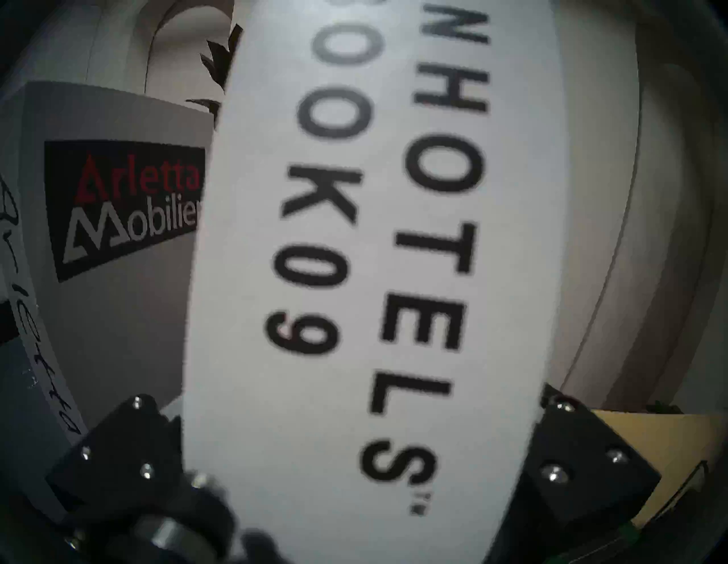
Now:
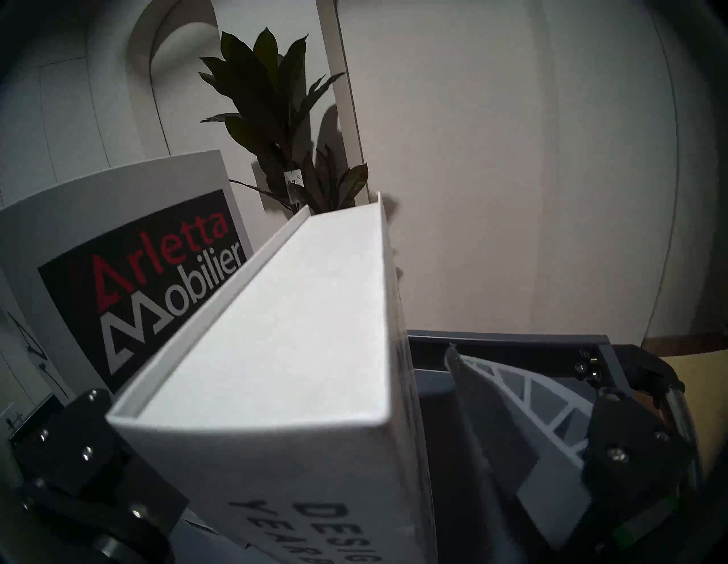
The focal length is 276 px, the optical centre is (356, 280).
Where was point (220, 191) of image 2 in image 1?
[203, 150]
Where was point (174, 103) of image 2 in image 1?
[164, 77]
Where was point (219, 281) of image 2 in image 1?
[177, 227]
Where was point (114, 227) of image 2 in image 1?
[112, 139]
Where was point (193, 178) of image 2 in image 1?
[185, 129]
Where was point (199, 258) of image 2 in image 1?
[167, 199]
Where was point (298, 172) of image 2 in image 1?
hidden
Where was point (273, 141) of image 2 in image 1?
hidden
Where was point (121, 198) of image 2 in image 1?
[127, 118]
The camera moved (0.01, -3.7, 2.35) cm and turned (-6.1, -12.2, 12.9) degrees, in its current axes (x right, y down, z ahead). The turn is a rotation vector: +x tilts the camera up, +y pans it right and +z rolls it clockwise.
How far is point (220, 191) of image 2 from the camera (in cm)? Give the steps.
Match in image 1: (203, 150)
Lens distortion: too large to triangulate
Estimated depth ~ 20.3 cm
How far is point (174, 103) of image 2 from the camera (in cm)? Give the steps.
Match in image 1: (164, 77)
Lens distortion: too large to triangulate
Estimated depth ~ 145.3 cm
